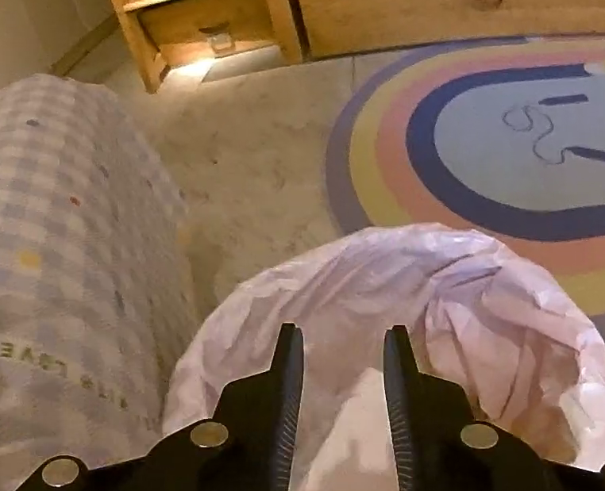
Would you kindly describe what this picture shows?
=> A gripper is held over a container lined with a pale pink plastic bag, with checked fabric on the left and a colourful striped rug and wooden furniture on the floor beyond.
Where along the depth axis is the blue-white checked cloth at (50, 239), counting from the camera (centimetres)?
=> Approximately 26.5 cm.
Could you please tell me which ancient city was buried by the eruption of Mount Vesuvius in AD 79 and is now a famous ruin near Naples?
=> The city was Pompeii.
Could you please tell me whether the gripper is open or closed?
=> It is open.
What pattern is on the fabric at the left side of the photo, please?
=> A checked pattern.
